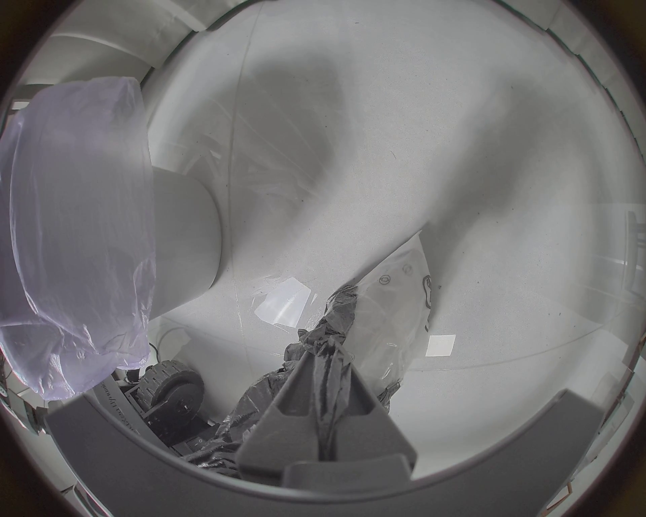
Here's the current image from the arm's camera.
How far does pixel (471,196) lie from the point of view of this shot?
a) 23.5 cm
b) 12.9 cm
b
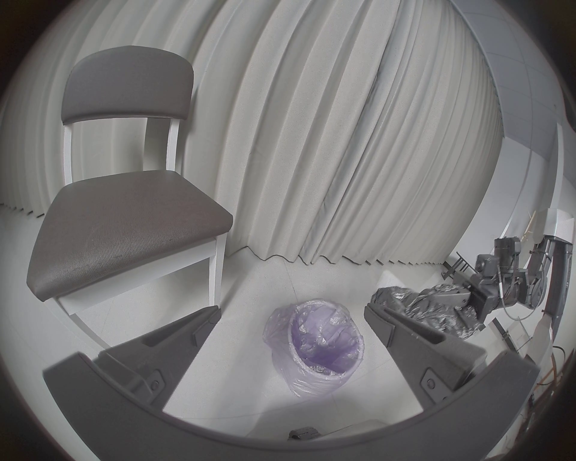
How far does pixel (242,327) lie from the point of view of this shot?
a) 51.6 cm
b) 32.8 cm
a
